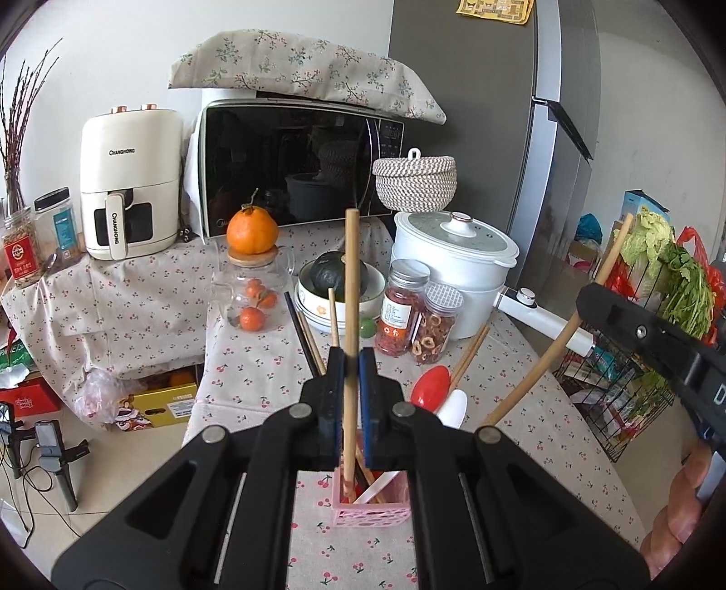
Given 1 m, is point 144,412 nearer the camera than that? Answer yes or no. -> Yes.
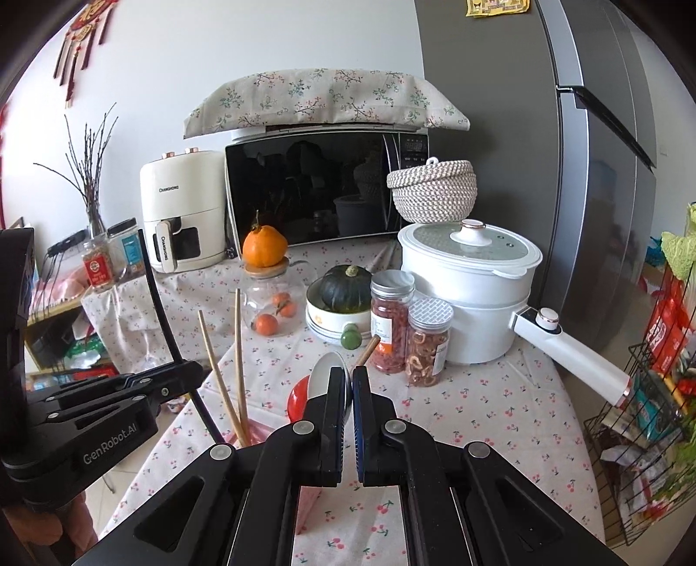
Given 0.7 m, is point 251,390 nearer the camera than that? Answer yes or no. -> Yes.
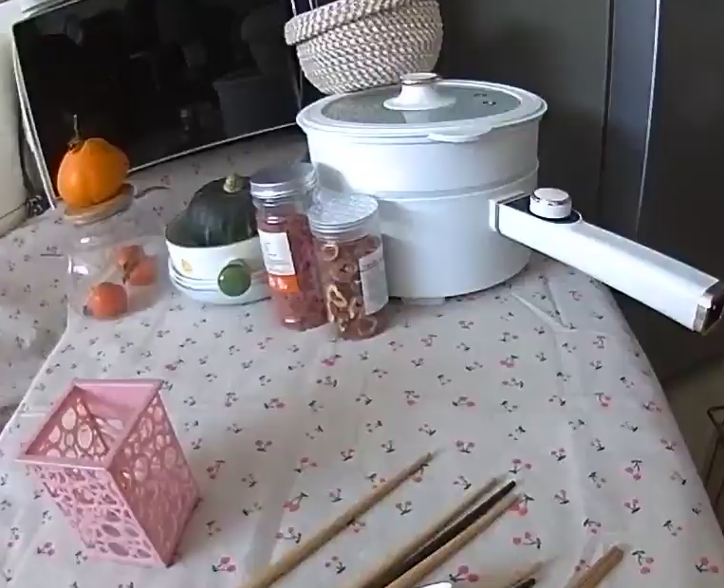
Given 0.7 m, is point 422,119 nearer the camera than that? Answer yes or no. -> Yes.
